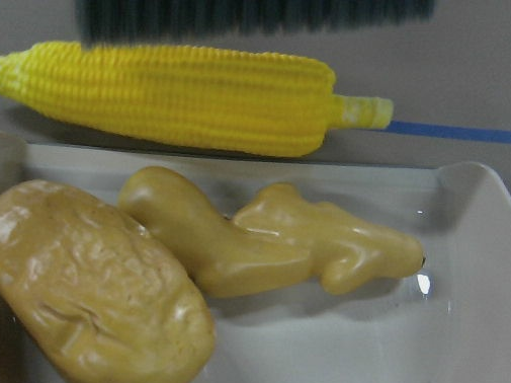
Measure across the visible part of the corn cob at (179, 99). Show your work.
Physical span ≈ 4.5 cm
Edges: (175, 144), (186, 45)
Span in the image = √((186 − 175)² + (144 − 45)²) = 100 px
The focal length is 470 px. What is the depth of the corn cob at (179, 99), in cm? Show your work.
Distance = focal length × physical span / span in the image = 470 × 4.5 / 100 = 21.1 cm
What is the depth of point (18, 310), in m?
0.151
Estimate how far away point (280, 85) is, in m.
0.215
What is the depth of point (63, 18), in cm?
30.2
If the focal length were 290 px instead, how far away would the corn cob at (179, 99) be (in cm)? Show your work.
Distance = focal length × physical span / span in the image = 290 × 4.5 / 100 = 13.1 cm
